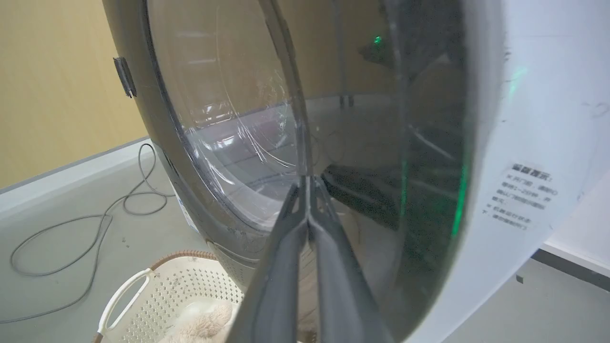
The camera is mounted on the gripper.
**Question:** Is the point at x=66, y=239 nearer the camera than the point at x=210, y=262, or is it the reverse?
**Answer:** point at x=210, y=262

**Question:** Which of the point at x=494, y=170 or the point at x=67, y=90 is the shorter distance from the camera?
**Answer:** point at x=494, y=170

**Question:** How far into the scene is the point at x=88, y=52, counting from the camera, in centimeters? Roughly is fine. Leave out the unit.
**Answer:** 75

**Question:** Please determine whether the point at x=84, y=91 is closer to the camera than the point at x=137, y=164.
**Answer:** Yes

